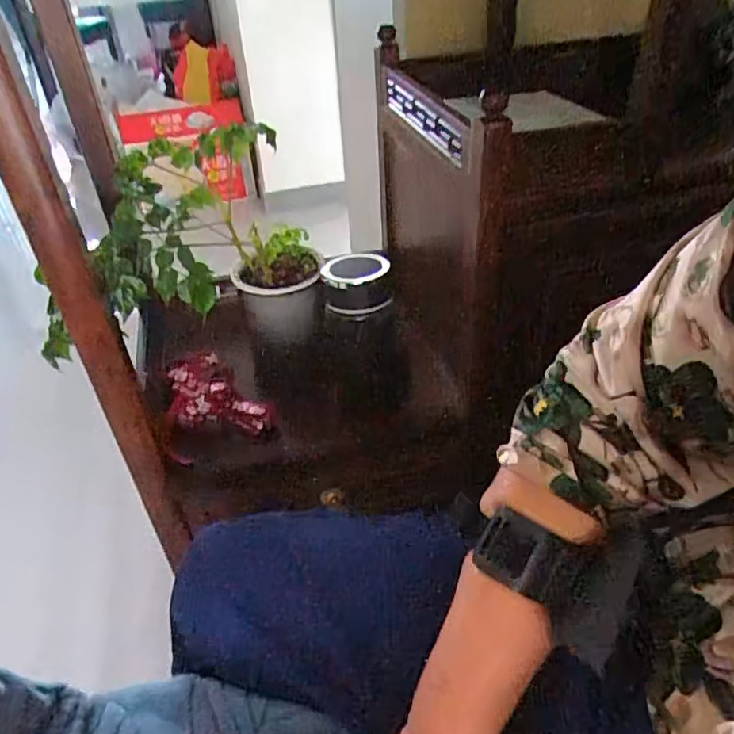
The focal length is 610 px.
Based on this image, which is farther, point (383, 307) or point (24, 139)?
point (383, 307)

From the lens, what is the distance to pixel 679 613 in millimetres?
293

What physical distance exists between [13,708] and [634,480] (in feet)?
1.36

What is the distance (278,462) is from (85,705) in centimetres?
30.8

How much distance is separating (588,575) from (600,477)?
0.05 metres

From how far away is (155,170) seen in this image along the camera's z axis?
2.246 ft

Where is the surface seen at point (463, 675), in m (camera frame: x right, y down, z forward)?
(0.049, 0.158, 0.309)

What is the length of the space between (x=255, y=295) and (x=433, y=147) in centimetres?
25.6

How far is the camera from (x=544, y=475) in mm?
326

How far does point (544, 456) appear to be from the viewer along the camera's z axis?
32.8 centimetres

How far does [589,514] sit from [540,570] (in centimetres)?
3.9

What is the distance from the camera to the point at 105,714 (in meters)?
0.43

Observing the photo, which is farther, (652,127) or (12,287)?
(12,287)

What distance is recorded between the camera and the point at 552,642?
308mm

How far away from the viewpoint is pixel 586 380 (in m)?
0.33

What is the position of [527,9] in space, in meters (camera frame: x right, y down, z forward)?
(0.140, -0.312, 0.528)

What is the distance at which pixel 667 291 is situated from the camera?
28.9 cm

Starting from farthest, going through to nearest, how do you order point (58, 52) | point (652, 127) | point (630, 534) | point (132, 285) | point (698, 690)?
point (652, 127) > point (58, 52) > point (132, 285) > point (630, 534) > point (698, 690)

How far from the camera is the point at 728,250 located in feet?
0.82

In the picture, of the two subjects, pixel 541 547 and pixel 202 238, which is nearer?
pixel 541 547

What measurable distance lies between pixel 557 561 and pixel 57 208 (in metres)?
0.41

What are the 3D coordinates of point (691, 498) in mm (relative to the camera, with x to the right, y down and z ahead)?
(169, 68, 316)

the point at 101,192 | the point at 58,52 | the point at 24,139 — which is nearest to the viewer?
the point at 24,139
